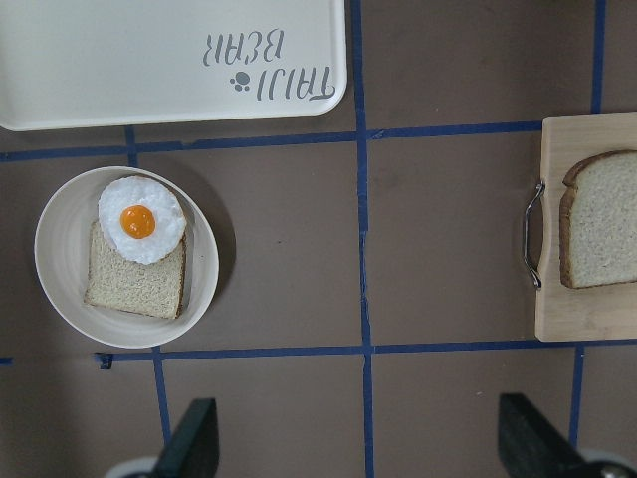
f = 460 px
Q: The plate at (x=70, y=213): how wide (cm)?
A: 19.9 cm.
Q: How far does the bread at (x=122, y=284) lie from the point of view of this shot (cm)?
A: 50.6 cm.
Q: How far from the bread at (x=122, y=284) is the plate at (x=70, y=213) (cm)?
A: 9.6 cm.
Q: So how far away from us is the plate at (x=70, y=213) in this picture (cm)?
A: 50.2 cm.
